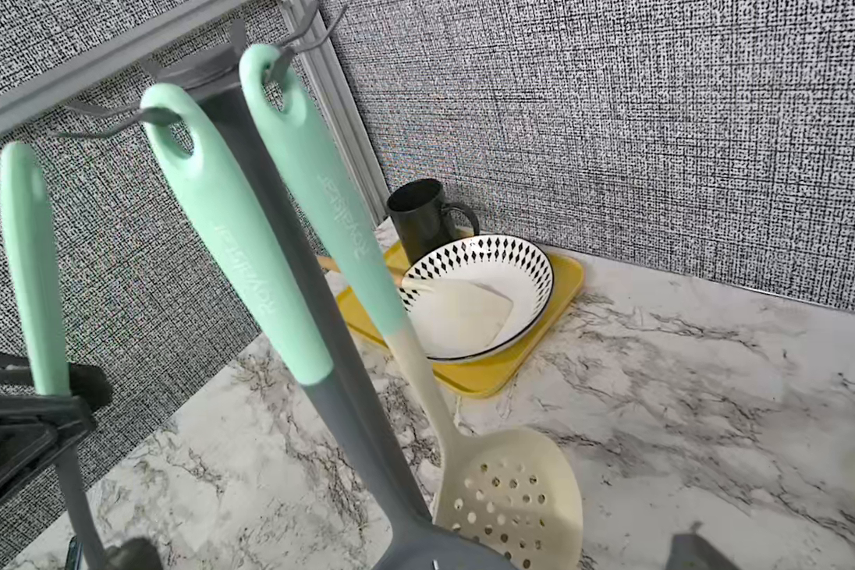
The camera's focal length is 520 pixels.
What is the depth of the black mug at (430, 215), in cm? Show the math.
Actual size ≈ 10.2 cm
Opposite edges: (414, 181), (443, 244)
Size in pixels = √((443 − 414)² + (244 − 181)²) = 69 px
Depth = focal length × actual size ÷ size in pixels = 520 × 10.2 ÷ 69 = 76.9 cm
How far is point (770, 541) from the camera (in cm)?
38.4
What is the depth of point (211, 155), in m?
0.15
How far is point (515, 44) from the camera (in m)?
0.61
